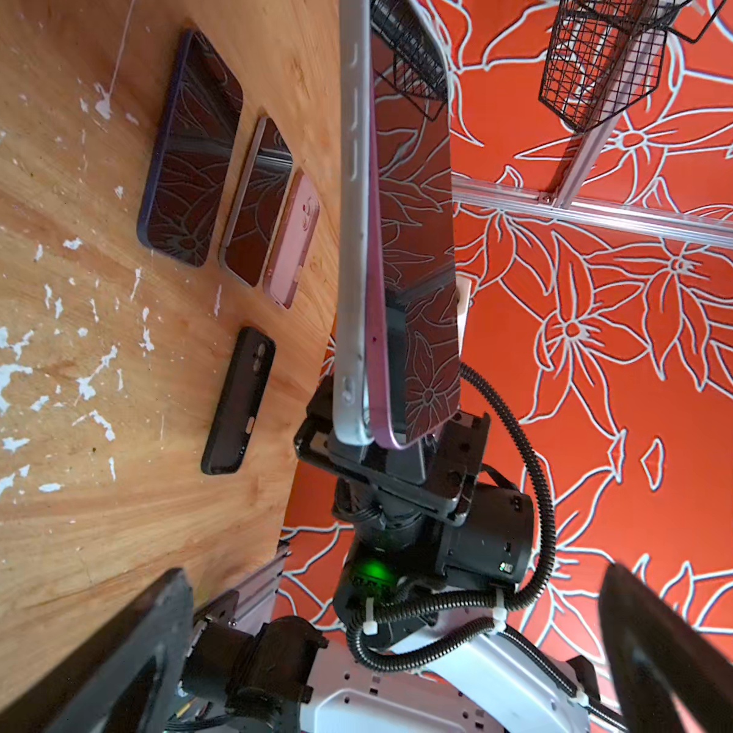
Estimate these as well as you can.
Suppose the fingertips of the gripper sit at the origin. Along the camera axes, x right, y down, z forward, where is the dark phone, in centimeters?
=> (-14.6, -18.8, 20.9)
